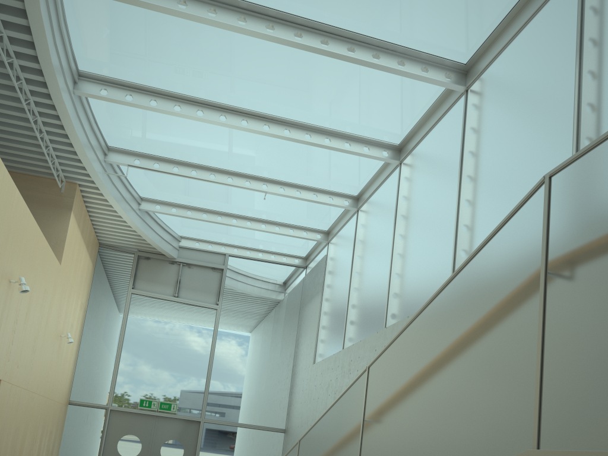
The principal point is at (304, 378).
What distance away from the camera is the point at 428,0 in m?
4.98

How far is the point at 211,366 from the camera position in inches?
451

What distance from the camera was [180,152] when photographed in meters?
8.04

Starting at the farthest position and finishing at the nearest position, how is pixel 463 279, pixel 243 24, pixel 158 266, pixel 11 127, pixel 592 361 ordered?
pixel 158 266, pixel 11 127, pixel 243 24, pixel 463 279, pixel 592 361

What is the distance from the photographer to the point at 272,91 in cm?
645

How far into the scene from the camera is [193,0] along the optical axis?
16.7 ft

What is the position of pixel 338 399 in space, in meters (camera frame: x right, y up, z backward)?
(0.25, -0.15, -3.71)

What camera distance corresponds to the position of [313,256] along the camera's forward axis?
11.8 m

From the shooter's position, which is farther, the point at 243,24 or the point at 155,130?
the point at 155,130

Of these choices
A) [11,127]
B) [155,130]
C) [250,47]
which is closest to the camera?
[250,47]

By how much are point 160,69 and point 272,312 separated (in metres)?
6.35

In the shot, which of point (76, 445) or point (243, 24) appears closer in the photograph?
point (243, 24)

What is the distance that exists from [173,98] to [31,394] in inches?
184

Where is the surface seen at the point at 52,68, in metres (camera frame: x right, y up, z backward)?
(-2.74, 3.38, -5.49)

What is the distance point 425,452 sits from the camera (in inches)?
93.9

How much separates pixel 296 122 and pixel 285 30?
1.72 metres

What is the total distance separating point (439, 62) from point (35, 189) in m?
6.34

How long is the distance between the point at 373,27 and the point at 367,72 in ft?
2.21

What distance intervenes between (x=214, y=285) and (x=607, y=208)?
1080cm

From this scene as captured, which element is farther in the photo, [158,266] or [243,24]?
[158,266]

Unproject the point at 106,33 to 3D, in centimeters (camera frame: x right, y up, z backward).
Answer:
(-221, 387, -566)

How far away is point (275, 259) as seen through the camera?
1221 cm

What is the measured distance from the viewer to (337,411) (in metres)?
3.69
